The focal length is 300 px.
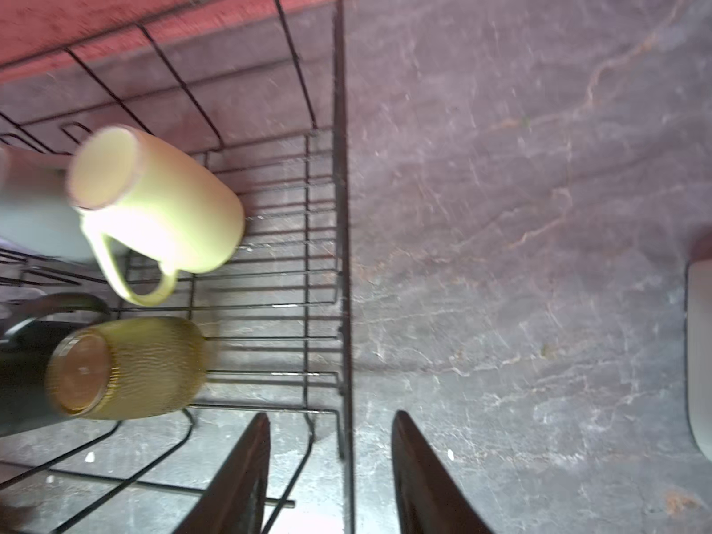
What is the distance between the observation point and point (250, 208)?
0.297m

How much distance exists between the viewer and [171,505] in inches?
9.61

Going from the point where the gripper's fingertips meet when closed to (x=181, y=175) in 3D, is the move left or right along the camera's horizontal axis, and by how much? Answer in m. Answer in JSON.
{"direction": "left", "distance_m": 0.110}

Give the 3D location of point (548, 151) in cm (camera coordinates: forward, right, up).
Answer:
(26.7, 15.9, 9.0)

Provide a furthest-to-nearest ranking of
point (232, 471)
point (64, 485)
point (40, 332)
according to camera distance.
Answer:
point (64, 485) → point (40, 332) → point (232, 471)

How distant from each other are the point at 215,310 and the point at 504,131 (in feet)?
1.005

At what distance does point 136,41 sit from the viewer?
0.400 meters

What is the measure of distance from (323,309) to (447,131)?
0.626 feet

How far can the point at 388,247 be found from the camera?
0.881 ft

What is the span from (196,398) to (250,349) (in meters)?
0.065

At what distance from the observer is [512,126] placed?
276 millimetres

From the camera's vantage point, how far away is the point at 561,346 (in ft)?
0.767

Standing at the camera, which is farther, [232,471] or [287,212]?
[287,212]

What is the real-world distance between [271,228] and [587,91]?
299mm

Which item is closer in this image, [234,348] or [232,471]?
[232,471]

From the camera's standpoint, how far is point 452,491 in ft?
0.222

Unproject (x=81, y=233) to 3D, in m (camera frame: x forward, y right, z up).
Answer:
(0.233, -0.236, 0.027)

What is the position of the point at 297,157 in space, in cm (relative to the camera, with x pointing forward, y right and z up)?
(30.2, -6.2, 10.5)

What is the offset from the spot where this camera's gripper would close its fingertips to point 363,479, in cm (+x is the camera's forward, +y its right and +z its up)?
(13.5, 1.4, -10.1)

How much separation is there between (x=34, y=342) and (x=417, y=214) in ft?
1.017

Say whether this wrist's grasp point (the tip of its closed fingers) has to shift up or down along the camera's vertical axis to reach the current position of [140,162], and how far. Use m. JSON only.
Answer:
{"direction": "up", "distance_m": 0.108}

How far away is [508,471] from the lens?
0.221 meters

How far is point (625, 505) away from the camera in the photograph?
0.209m

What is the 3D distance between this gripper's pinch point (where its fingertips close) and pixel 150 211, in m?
0.168

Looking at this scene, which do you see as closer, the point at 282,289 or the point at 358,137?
the point at 282,289

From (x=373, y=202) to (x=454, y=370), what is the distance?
14.8 centimetres

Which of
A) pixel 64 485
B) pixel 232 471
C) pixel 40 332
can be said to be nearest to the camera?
pixel 232 471
